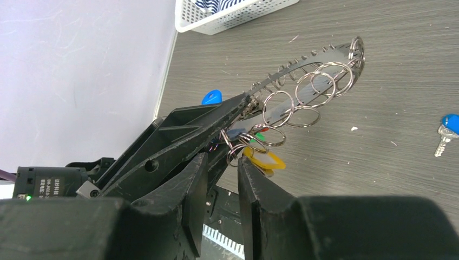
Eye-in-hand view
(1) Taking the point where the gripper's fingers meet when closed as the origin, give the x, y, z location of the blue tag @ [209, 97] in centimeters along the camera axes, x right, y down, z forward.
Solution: -1.3, -5.2, 7.6
